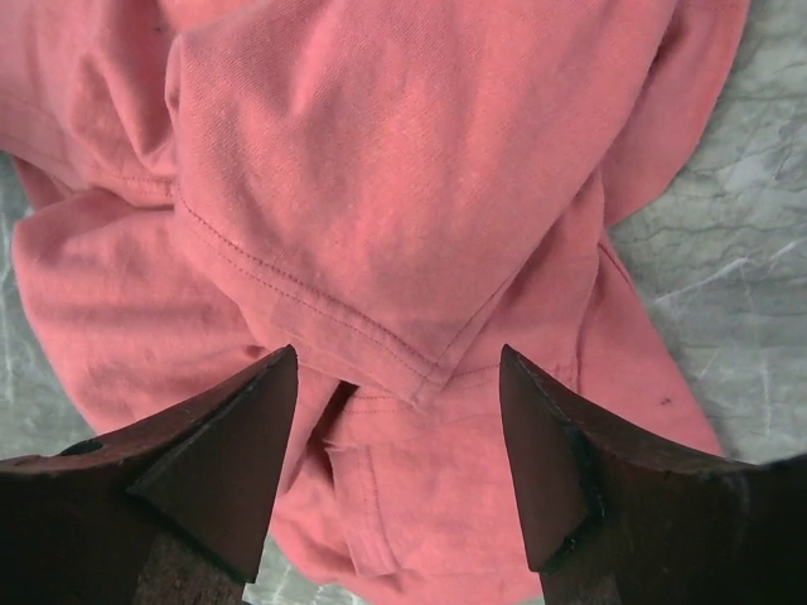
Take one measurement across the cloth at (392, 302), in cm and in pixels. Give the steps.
Actual span ≈ 24.9 cm
Edge pixels: (24, 302), (639, 302)
Span in the image = 639 - 24 = 615 px
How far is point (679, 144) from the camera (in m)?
0.16
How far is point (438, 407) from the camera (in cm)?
21.0
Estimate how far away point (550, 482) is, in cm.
9.3
